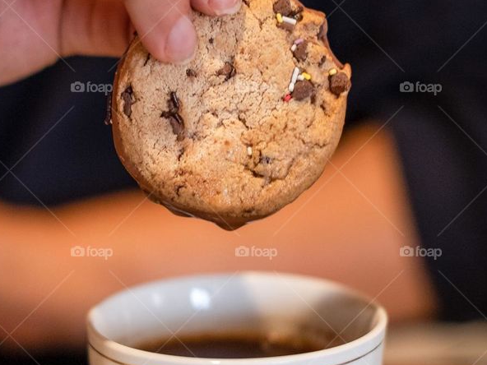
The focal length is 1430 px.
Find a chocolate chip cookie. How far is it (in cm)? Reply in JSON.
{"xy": [233, 112], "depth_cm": 40.6}
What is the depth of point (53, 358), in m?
0.60
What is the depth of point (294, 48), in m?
0.41
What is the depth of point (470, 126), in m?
0.60
